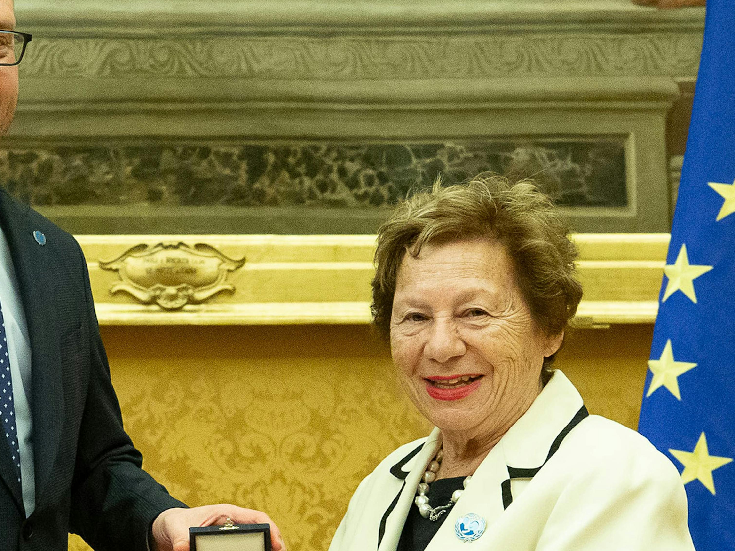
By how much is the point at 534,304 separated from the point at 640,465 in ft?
1.03

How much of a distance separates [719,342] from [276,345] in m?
1.32

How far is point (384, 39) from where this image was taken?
13.3 ft

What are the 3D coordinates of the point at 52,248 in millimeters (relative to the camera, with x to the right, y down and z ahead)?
(-504, -45, 2180)

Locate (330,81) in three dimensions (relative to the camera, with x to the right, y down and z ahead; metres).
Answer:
(-0.11, -0.55, 4.02)

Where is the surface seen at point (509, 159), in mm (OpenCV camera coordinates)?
(400, -332, 4106)

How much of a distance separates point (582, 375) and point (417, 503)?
2071 millimetres

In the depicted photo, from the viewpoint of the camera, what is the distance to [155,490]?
89.3 inches

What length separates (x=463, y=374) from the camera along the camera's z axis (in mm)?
2019

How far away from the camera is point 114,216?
3.93 meters

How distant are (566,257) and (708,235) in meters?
1.35

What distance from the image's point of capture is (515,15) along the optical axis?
4.12 m

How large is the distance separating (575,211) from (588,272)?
18 cm

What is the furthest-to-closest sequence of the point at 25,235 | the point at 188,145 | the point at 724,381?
the point at 188,145 → the point at 724,381 → the point at 25,235

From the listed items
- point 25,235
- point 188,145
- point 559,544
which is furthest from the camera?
point 188,145

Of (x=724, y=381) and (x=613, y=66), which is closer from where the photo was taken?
(x=724, y=381)

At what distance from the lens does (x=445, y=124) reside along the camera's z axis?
407 cm

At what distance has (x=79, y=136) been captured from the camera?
3918 millimetres

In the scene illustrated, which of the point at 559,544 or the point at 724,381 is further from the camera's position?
the point at 724,381

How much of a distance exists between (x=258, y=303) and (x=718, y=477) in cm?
137

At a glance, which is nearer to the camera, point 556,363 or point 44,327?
point 44,327

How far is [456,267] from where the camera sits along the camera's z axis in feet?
6.65

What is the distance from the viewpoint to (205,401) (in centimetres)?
402
